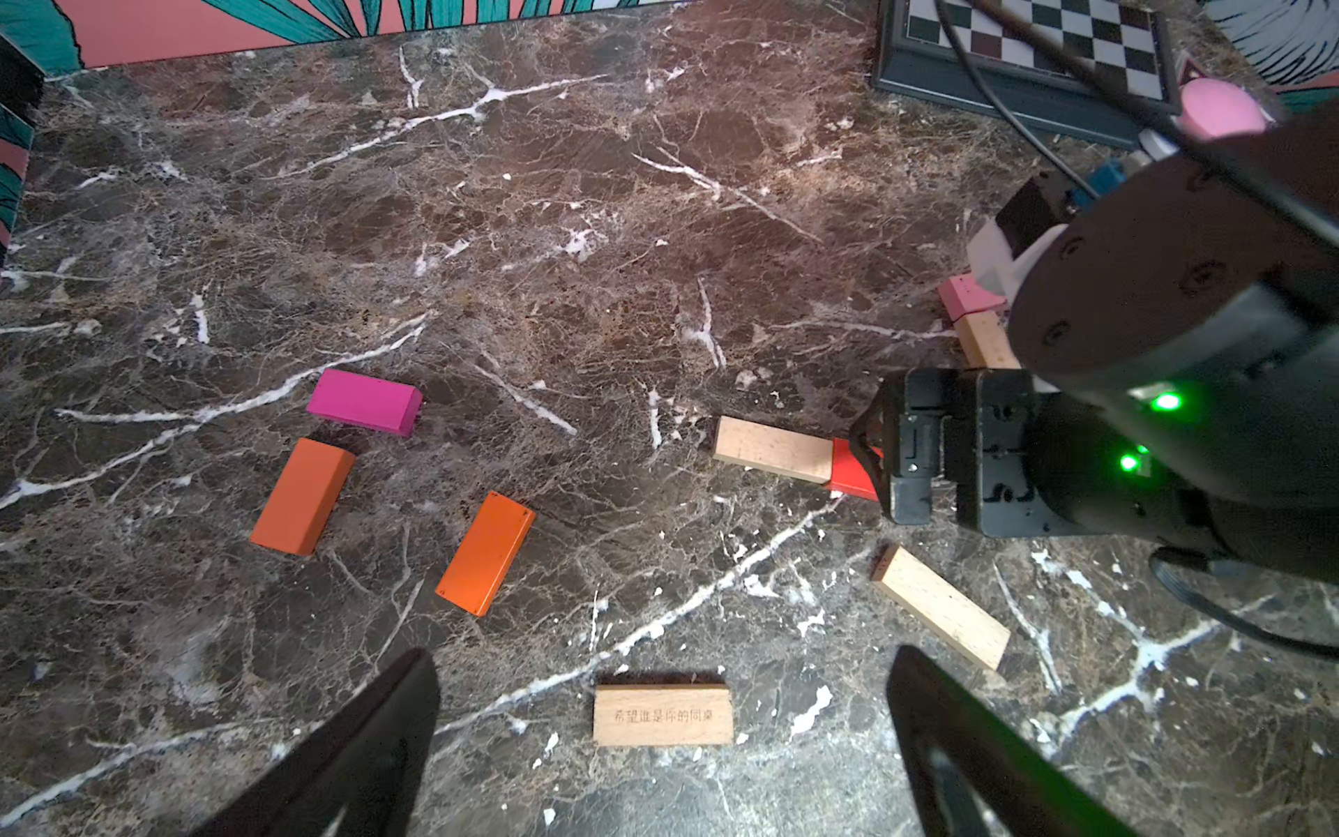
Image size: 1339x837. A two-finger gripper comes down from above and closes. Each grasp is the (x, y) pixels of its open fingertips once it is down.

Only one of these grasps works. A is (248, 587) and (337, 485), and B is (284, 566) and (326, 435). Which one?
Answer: B

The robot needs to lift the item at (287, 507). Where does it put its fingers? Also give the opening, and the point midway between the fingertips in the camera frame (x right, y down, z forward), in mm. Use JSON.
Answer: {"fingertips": [[271, 485], [350, 508]], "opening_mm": 51, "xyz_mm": [-212, 52, 287]}

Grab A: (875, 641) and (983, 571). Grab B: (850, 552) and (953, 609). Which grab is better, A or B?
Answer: A

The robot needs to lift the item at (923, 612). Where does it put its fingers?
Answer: [[916, 642], [949, 572]]

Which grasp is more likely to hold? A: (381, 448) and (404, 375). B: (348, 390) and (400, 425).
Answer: A

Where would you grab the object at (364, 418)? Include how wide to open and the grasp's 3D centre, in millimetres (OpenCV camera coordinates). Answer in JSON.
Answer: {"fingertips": [[365, 443], [379, 371]], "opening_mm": 47, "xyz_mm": [-186, 0, 307]}

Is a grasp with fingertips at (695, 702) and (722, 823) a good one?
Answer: No

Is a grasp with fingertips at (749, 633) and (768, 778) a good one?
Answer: No

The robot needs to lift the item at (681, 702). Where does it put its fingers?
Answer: [[662, 660], [662, 764]]

